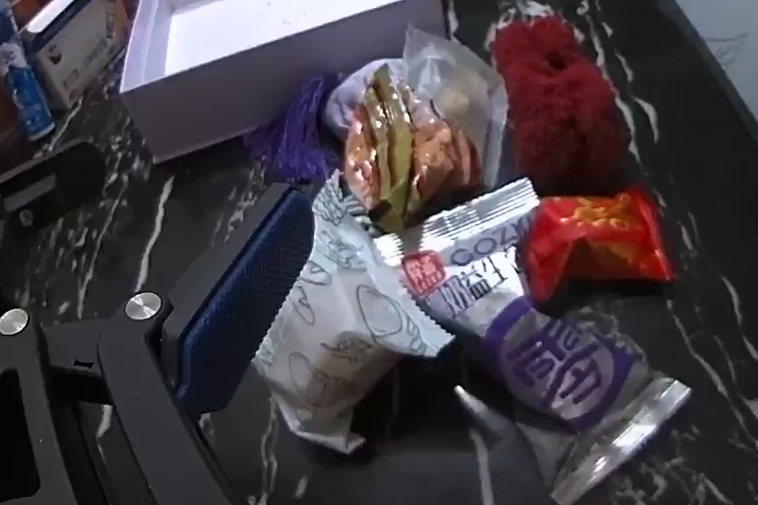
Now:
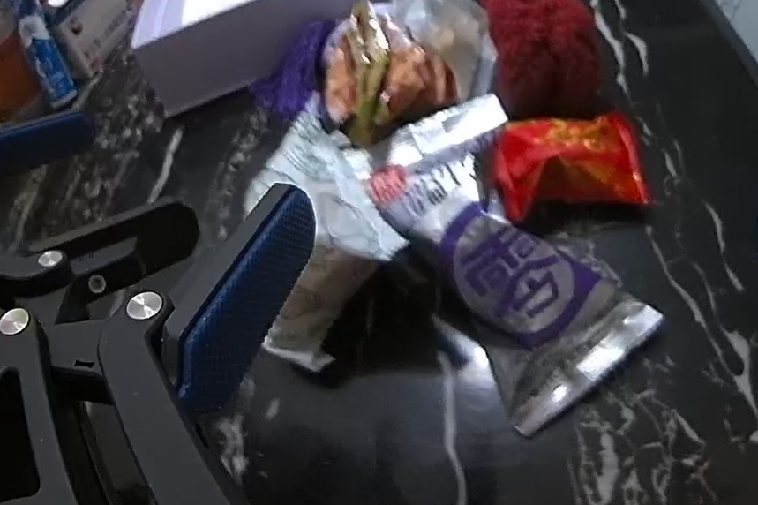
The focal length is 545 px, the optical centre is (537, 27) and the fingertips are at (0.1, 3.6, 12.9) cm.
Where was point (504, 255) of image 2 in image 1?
[551, 348]
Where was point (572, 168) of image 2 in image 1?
[599, 248]
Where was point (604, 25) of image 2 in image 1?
[613, 87]
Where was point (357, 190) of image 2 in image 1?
[391, 278]
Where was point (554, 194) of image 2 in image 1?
[580, 273]
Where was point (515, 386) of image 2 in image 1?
[556, 464]
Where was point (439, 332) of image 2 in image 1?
[467, 407]
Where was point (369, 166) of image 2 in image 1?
[400, 252]
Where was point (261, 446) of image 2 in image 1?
out of view
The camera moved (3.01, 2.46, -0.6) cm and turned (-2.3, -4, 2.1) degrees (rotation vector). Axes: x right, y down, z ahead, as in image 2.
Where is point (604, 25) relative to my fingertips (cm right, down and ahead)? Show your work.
In image 1: (613, 87)
Lens distortion: small
With the camera's turn undone = (613, 87) rotated by (2.3, 4, -2.1) degrees = (654, 62)
Parallax in x = 654 - 604 = 50 px
Pixels from centre = 654 - 537 = 117 px
Depth = (focal length · move right - pixels from centre · move ahead) / parallax = (545 · 3.01 - 117 · (-0.6)) / 50 = (1640.45 - (-70.2)) / 50 = 1710.65 / 50 = 34.2 cm
Right of the camera = (x - centre x) · depth / focal length = (604 - 537) · 34.2 / 545 = 4.2 cm
Down from the camera = (y - centre y) · depth / focal length = (25 - 27) · 34.2 / 545 = -0.1 cm
Offset = (right, down, depth) - fingertips = (4.2, -0.1, 34.2) - (0.1, 3.6, 12.9) = (4.1, -3.7, 21.3) cm
Between the fingers? no
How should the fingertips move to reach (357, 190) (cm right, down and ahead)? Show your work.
In image 1: (391, 278)
Lens distortion: large, but it has little effect on this depth
With the camera's turn undone = (391, 278) rotated by (2.3, 4, -2.1) degrees = (442, 253)
Parallax in x = 442 - 357 = 85 px
Pixels from centre = 442 - 537 = -95 px
Depth = (focal length · move right - pixels from centre · move ahead) / parallax = (545 · 3.01 - (-95) · (-0.6)) / 85 = (1640.45 - 57) / 85 = 1583.45 / 85 = 18.6 cm
Right of the camera ≈ -6.6 cm
Down from the camera ≈ 6.0 cm
Offset = (right, down, depth) - fingertips = (-6.6, 6.0, 18.6) - (0.1, 3.6, 12.9) = (-6.7, 2.4, 5.7) cm
Between the fingers? no
